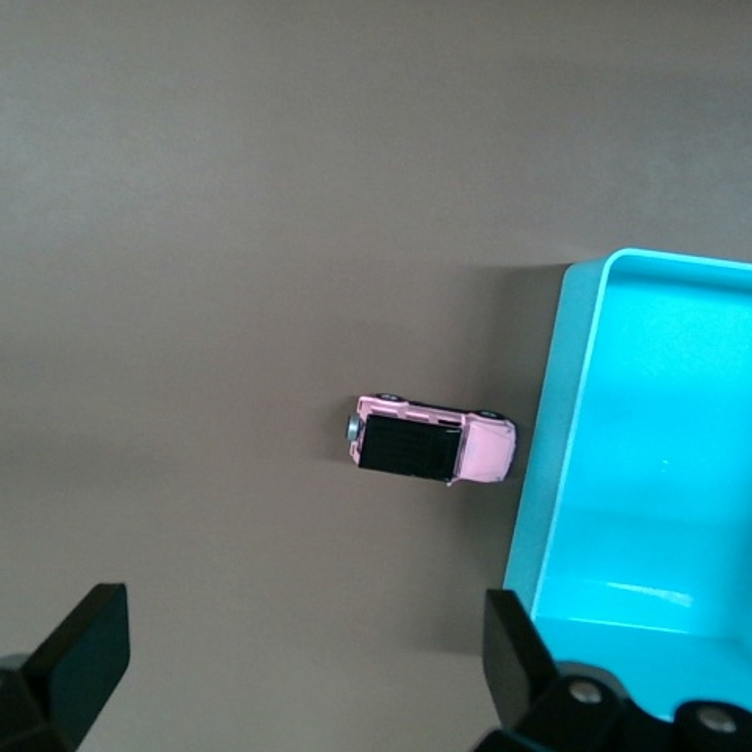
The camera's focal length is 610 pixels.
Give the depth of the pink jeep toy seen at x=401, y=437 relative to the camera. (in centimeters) 44.7
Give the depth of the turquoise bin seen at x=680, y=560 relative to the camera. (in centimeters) 50.7
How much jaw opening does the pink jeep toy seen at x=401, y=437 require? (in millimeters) 54
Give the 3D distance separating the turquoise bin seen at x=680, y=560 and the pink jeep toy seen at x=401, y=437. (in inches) 10.7
